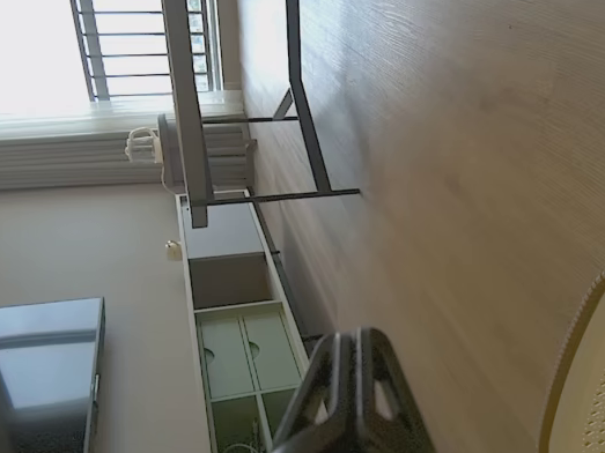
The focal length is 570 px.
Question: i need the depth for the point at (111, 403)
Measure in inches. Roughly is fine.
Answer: Maybe 88 inches.

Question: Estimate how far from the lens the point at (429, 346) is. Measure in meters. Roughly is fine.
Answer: The point at (429, 346) sits about 1.23 meters away.

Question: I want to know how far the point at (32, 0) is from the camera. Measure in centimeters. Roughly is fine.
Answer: Somewhere near 367 centimeters.

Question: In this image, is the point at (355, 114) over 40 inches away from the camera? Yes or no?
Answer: Yes.

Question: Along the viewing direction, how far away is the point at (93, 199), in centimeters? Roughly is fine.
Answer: The depth is 371 centimeters.

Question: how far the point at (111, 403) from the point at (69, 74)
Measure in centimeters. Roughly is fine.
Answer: I get 249 centimeters.

